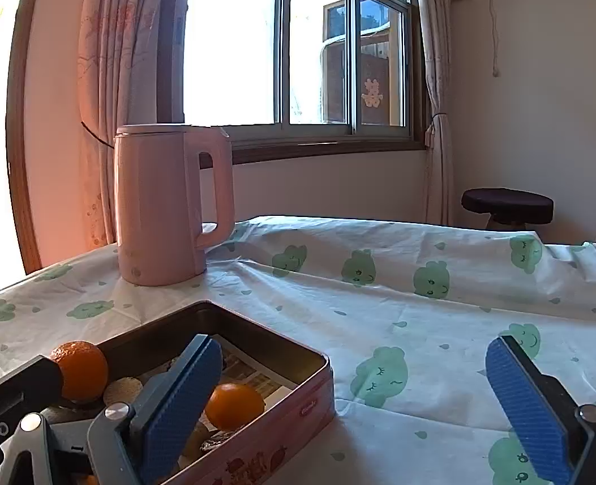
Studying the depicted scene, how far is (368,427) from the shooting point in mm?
205

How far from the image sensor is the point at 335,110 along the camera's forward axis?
1.818m

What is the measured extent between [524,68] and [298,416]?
2598mm

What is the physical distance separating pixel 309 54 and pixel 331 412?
69.29 inches

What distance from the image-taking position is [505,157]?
2089 mm

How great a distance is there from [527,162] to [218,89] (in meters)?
2.026

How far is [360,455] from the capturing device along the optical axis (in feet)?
0.598

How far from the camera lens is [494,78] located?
1998 mm

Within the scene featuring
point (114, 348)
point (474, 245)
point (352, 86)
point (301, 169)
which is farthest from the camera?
point (352, 86)

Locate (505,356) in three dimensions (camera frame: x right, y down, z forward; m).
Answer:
(0.058, 0.033, 0.082)

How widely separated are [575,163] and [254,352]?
242.2 centimetres

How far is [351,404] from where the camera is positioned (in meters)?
0.229

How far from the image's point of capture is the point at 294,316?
1.169 feet

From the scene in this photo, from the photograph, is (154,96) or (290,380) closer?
(290,380)

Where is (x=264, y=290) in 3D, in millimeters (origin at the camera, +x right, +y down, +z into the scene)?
(-41, 58, 414)

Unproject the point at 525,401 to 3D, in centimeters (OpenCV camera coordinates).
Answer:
(5.5, 4.0, 6.6)

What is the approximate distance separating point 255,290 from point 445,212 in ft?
7.044

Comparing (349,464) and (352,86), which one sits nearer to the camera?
(349,464)

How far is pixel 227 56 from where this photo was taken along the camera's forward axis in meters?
1.298

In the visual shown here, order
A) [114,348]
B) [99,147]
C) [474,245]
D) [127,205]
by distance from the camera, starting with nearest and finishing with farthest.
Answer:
[114,348], [474,245], [127,205], [99,147]

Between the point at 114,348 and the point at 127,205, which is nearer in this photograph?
the point at 114,348

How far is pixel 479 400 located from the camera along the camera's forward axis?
0.210m

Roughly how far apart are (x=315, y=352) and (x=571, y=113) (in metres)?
2.454
